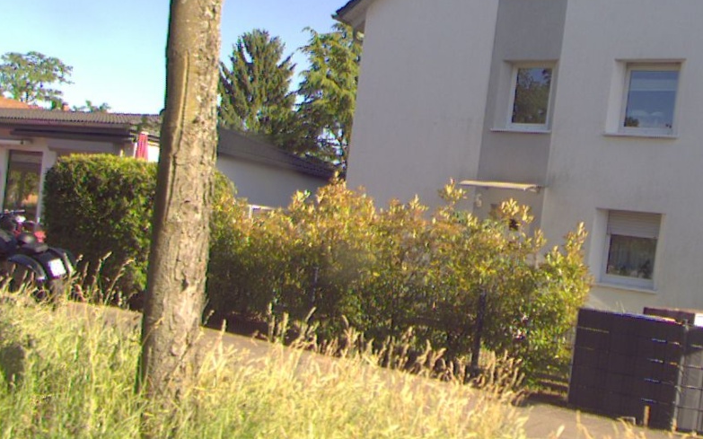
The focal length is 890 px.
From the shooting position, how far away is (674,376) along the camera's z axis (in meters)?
8.53

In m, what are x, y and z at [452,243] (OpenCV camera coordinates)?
(1.27, 0.30, 11.00)

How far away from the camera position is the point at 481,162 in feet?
60.1

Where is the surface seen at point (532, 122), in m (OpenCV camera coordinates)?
(4.27, -2.20, 20.58)

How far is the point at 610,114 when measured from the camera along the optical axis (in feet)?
54.9

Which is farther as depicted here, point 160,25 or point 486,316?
point 486,316

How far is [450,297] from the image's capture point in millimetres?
10790

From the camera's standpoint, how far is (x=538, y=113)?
2046cm

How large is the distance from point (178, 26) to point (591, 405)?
6193 mm

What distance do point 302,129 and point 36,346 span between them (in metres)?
51.9

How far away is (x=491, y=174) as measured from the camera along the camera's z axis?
59.6 ft

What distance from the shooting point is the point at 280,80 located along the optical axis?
74.8 metres

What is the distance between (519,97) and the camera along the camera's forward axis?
68.3 feet

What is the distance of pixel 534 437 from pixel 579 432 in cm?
60

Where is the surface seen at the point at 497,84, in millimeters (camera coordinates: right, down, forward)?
(3060, -2689, 18334)

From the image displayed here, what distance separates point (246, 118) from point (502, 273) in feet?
208

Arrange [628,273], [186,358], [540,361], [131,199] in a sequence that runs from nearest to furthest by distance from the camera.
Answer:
[186,358]
[540,361]
[131,199]
[628,273]

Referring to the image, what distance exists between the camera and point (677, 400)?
27.7 ft

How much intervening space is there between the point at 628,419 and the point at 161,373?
5.75 meters

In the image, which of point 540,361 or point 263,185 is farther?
point 263,185

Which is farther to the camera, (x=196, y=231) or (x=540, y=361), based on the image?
(x=540, y=361)

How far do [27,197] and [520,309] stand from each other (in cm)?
2299

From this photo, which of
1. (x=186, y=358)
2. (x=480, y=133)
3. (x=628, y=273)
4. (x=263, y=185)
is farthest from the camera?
(x=263, y=185)
